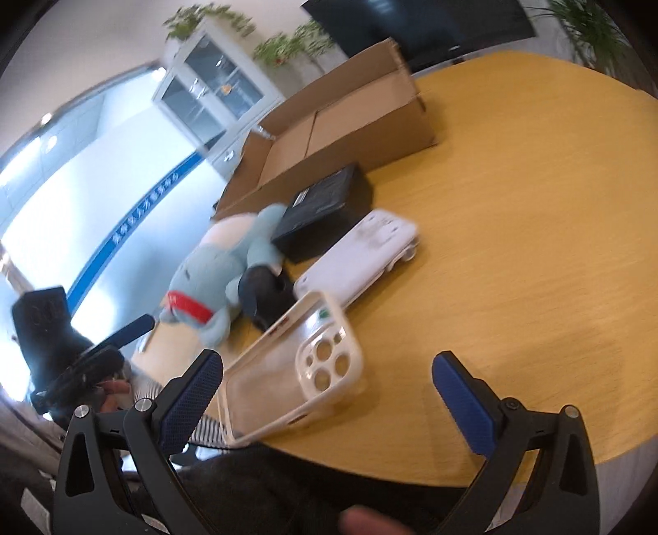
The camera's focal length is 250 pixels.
please estimate depth for the surface at (342, 425)
Answer: about 5.1 in
Say the depth of the surface at (418, 149).
Answer: about 10.5 in
I need to know which is nearer the camera, the surface at (160, 208) or the surface at (275, 80).
Answer: the surface at (275, 80)
camera distance: the surface at (488, 237) less than the surface at (378, 212)? Answer yes or no.
Answer: yes
If I'm looking through this camera, how far away is the surface at (373, 410)?
Answer: about 5.0 in
What's the as-the-crow-flies distance from the surface at (488, 237) to the surface at (378, 212)?
Answer: about 3.4 in
